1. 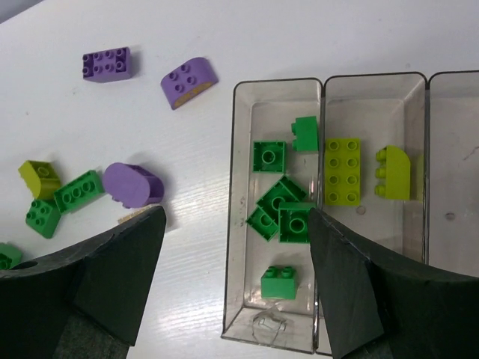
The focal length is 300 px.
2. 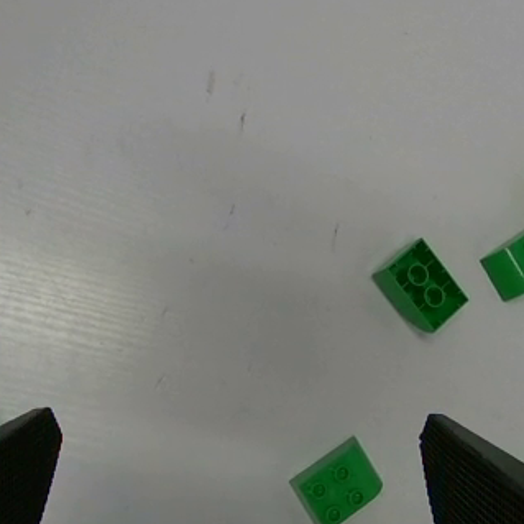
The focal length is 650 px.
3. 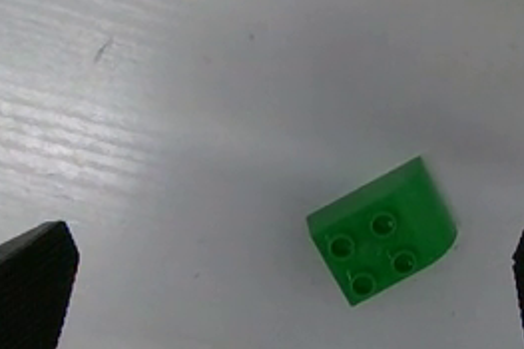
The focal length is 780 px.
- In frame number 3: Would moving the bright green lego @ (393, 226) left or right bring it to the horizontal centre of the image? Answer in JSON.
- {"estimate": "left"}
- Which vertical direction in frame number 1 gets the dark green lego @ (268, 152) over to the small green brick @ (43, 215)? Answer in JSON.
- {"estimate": "down"}
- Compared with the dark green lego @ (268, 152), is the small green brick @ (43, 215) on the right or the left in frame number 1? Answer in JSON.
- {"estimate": "left"}
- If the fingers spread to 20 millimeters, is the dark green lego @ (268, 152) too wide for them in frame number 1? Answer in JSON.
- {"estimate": true}
